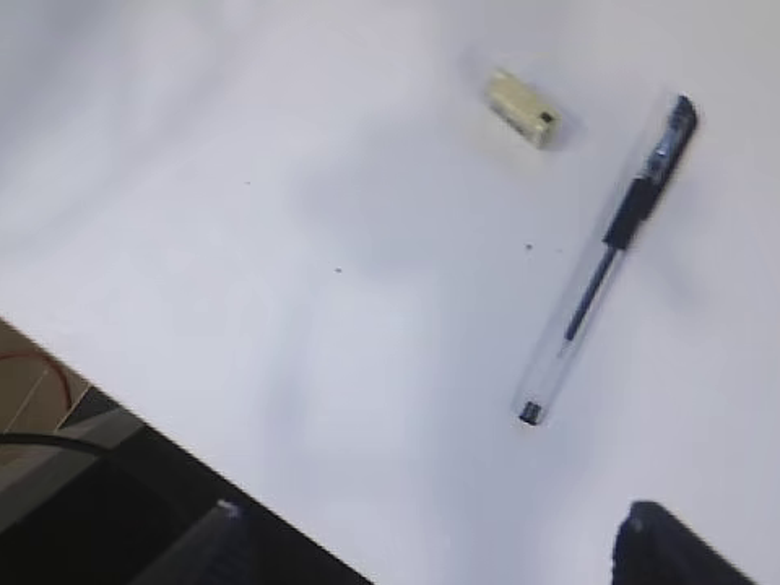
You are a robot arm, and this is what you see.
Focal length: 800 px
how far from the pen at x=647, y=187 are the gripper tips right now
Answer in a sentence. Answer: Right now, the pen at x=647, y=187 is 9.8 in from the gripper tips.
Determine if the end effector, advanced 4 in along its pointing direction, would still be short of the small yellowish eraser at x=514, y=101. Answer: Yes.
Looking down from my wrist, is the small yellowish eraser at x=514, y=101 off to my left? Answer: No.
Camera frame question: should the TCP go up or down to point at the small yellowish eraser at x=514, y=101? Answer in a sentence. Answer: In the wrist camera image, pointing straight at the small yellowish eraser at x=514, y=101 requires the gripper to move up.
